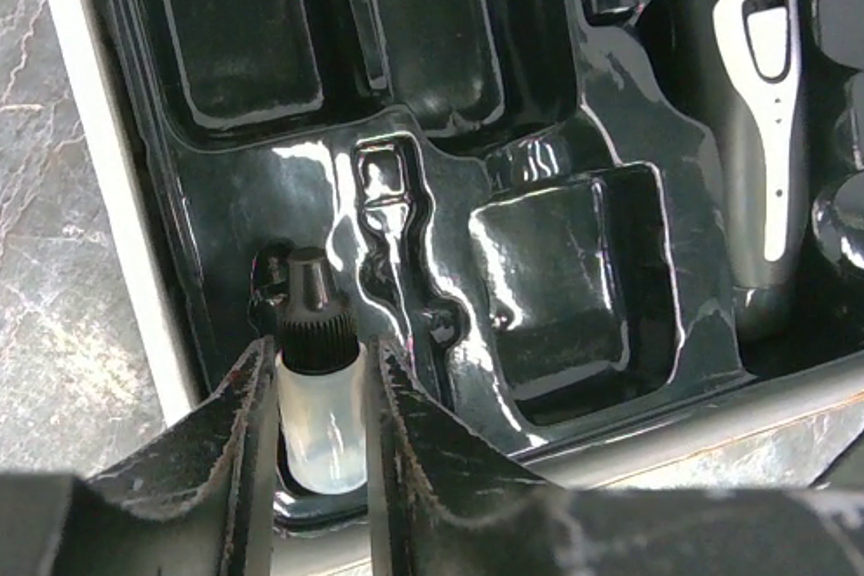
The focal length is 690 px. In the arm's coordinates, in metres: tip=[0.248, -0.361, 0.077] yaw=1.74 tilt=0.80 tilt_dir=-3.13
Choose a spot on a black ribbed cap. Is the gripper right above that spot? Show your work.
Black ribbed cap: at (319, 340)
Where the gripper would land: (324, 353)
Error right in the picture ≈ -0.003 m
Error up in the picture ≈ 0.006 m
Picture right, in the arm's axes = (cos(yaw), sin(yaw)) = (cos(1.74), sin(1.74)) = (-0.168, 0.986)
Picture up, in the arm's axes = (-sin(yaw), cos(yaw)) = (-0.986, -0.168)
Move = error right × picture right + error up × picture up = -0.003 × (-0.168, 0.986) + 0.006 × (-0.986, -0.168) = (-0.005, -0.004) m
New position = tip + move = (0.248, -0.361) + (-0.005, -0.004) = (0.243, -0.365) m
Length of the move = √((-0.005)² + (-0.004)²) = 0.006 m
Lined up (within 0.02 m)? 0.006 < 0.02, so yes
